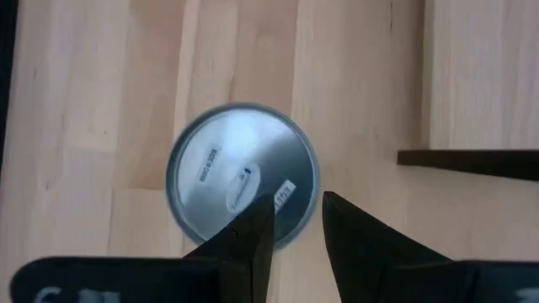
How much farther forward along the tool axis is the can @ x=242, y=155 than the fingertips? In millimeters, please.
approximately 17 mm

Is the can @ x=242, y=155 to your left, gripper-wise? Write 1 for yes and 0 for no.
1

